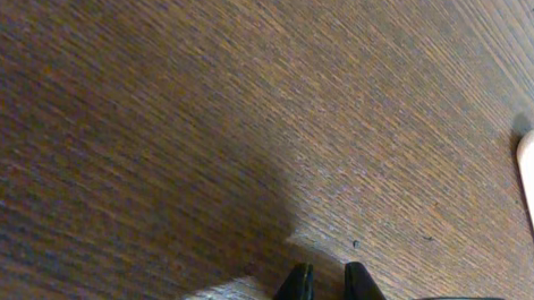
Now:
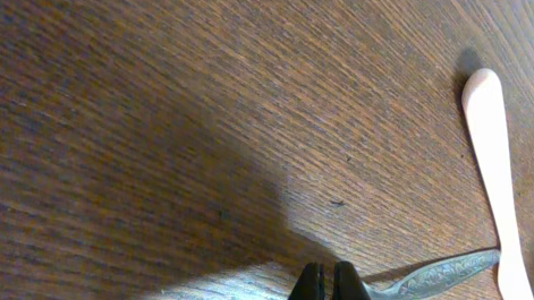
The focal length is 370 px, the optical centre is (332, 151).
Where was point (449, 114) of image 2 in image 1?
[507, 167]
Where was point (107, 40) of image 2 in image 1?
[300, 120]
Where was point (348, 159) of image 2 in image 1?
[436, 203]
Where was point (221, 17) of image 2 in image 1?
[363, 101]
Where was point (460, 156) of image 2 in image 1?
[515, 202]
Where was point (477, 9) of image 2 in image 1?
[528, 82]
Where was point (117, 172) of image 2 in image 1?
[297, 211]
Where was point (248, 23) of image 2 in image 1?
[378, 104]
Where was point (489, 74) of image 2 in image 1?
out of view
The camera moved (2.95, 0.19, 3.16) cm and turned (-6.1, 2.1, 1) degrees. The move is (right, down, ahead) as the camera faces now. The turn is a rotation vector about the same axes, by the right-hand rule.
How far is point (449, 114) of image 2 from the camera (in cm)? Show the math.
Match in image 1: (507, 167)
Lens distortion: small
Corrected for the turn = (507, 167) rotated by (6.1, -2.1, -1) degrees = (491, 125)
Shift in x = 491 - 449 = 42 px
Pixels from centre = 491 - 332 = 159 px
Depth = (focal length · move right - pixels from centre · move ahead) / shift = (370 · 2.95 - 159 · 3.16) / 42 = (1091.5 - 502.44) / 42 = 589.06 / 42 = 14.0 cm
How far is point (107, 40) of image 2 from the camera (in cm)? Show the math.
Match in image 1: (300, 120)
Lens distortion: small
Corrected for the turn = (300, 120) rotated by (6.1, -2.1, -1) degrees = (285, 80)
Shift in x = 285 - 107 = 178 px
Pixels from centre = 285 - 332 = -47 px
Depth = (focal length · move right - pixels from centre · move ahead) / shift = (370 · 2.95 - (-47) · 3.16) / 178 = (1091.5 - (-148.52)) / 178 = 1240.02 / 178 = 7.0 cm
